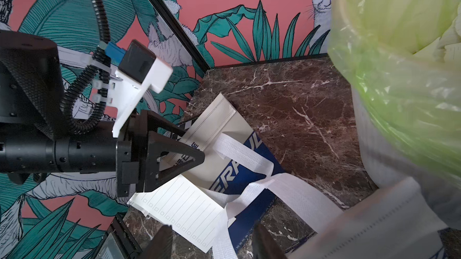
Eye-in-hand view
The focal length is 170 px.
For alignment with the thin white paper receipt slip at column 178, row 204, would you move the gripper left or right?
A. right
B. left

B

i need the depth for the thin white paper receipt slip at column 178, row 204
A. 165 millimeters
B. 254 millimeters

B

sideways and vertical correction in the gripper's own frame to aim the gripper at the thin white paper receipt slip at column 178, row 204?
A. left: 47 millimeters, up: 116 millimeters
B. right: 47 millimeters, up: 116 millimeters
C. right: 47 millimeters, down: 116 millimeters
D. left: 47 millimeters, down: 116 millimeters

D

